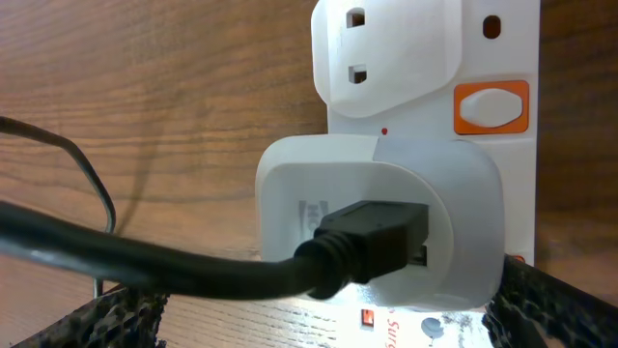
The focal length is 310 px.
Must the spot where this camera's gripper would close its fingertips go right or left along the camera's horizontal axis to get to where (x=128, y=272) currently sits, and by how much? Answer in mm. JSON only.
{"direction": "left", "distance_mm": 20}

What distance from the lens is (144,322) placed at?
0.273 feet

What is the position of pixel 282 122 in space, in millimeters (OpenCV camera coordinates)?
(-12, -25, 154)

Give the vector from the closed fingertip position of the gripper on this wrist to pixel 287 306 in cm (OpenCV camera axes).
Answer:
(-1.0, 3.6, 7.0)

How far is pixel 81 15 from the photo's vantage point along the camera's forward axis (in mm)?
210

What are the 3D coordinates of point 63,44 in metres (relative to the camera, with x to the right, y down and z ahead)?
(-0.174, -0.091, 0.222)

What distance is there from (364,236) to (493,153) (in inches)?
2.81

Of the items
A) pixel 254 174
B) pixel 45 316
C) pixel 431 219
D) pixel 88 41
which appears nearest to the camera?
pixel 431 219

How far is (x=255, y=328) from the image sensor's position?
0.576 ft

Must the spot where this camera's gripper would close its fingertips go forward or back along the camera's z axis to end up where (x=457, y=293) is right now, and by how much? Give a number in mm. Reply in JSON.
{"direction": "back", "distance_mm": 19}

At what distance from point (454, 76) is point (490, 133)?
0.02 metres

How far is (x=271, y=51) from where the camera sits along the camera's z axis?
152 mm

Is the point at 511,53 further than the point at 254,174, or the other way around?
the point at 254,174

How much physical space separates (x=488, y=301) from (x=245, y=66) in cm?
14.1

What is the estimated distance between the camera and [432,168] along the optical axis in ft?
0.24

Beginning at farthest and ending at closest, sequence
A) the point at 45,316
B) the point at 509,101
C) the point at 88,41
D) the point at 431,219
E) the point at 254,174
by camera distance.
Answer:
1. the point at 45,316
2. the point at 88,41
3. the point at 254,174
4. the point at 509,101
5. the point at 431,219

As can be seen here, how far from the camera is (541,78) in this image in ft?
0.35

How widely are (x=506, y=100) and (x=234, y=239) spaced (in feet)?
0.47

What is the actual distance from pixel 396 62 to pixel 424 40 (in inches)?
0.41

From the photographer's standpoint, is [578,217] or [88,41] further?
[88,41]

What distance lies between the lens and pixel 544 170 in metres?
0.11

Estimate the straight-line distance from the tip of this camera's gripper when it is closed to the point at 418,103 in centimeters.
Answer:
6.8

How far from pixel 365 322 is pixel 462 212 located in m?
0.07

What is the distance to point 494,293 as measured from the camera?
7.6cm

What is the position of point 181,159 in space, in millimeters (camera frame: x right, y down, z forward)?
(-74, -8, 185)

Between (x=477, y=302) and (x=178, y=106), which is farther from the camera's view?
(x=178, y=106)

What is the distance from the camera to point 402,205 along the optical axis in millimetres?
71
